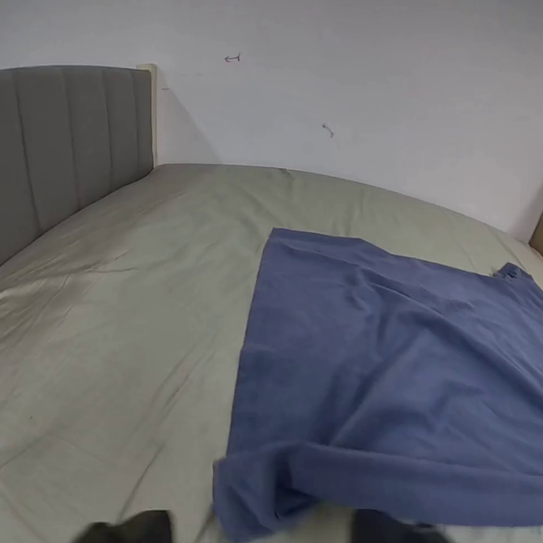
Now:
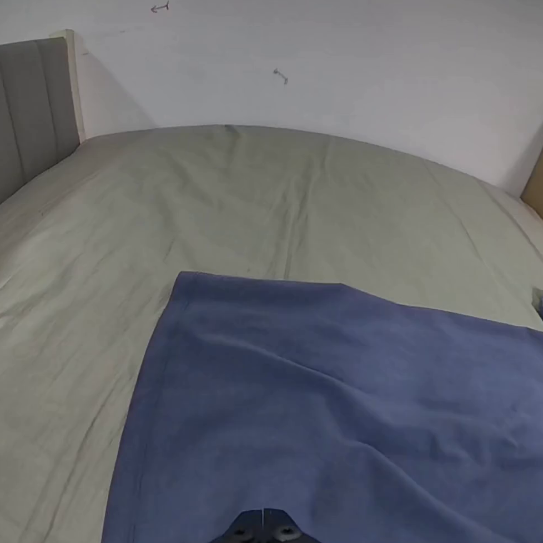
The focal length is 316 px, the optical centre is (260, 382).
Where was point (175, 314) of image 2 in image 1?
[270, 282]
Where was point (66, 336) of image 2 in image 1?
[191, 285]
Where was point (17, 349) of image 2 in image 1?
[150, 288]
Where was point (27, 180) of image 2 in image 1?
[114, 188]
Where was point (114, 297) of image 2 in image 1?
[224, 268]
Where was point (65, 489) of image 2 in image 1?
[200, 361]
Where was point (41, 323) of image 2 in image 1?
[168, 276]
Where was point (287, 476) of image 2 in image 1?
[350, 365]
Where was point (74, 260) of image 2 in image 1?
[185, 244]
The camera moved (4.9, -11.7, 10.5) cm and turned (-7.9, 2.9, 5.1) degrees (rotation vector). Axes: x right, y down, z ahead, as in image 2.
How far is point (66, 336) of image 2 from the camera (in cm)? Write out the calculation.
Same point in image 1: (191, 285)
Lens distortion: too large to triangulate
Depth by eye ~ 23.0 cm
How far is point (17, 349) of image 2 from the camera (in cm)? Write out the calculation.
Same point in image 1: (150, 288)
Lens distortion: too large to triangulate
Depth by eye ~ 21.9 cm
